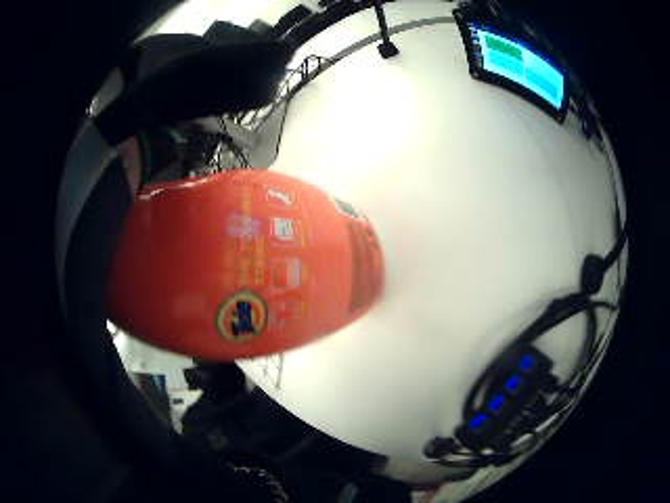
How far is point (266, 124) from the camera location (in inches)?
10.38
